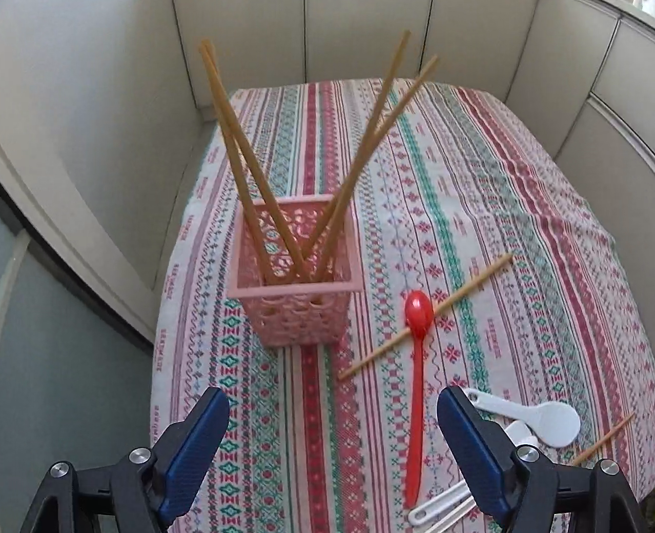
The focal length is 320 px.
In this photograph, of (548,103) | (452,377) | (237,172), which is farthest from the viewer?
(548,103)

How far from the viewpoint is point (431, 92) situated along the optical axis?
55.2 cm

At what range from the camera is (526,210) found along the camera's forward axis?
37.7 cm

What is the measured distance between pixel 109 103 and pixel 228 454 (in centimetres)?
64.4

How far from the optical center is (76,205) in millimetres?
254

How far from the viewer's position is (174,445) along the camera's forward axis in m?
0.069

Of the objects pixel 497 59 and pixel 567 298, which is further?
pixel 497 59

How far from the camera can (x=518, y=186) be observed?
1.326ft

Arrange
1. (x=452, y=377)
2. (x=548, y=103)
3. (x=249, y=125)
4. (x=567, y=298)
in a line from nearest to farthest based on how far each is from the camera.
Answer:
(x=452, y=377)
(x=567, y=298)
(x=249, y=125)
(x=548, y=103)

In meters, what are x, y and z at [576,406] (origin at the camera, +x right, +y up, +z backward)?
(0.256, -0.133, -0.224)

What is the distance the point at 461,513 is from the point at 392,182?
0.370m

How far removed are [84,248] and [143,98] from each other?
0.547 meters

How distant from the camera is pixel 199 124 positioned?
102.7cm

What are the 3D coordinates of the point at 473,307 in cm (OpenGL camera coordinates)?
(14.4, -3.7, -28.6)

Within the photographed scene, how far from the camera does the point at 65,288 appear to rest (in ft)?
0.804

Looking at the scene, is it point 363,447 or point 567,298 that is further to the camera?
point 567,298

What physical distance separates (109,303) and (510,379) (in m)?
0.434

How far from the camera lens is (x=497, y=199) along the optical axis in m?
0.384

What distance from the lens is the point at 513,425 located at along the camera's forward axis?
219 millimetres

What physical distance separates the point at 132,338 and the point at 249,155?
32.5cm

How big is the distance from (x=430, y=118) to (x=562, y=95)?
0.711 m

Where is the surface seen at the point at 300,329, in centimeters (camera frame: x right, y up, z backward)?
(-2.0, -4.7, -23.1)

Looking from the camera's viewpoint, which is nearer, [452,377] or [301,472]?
[301,472]
